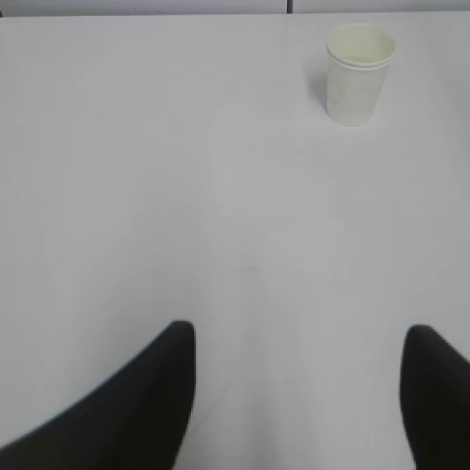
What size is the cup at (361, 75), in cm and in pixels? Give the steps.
Actual size ≈ 10.2 cm
Endpoints: (361, 24), (361, 124)
Size in the image = 124 − 24 = 100 px
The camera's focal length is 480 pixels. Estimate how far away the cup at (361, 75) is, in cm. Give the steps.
Distance from the camera = focal length × actual size / size in the image = 480 × 10.2 / 100 = 49.0 cm
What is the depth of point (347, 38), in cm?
50.8
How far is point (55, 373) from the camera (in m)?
0.34
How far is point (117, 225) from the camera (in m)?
0.43
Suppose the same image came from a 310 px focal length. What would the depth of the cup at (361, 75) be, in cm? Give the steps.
Distance from the camera = focal length × actual size / size in the image = 310 × 10.2 / 100 = 31.6 cm
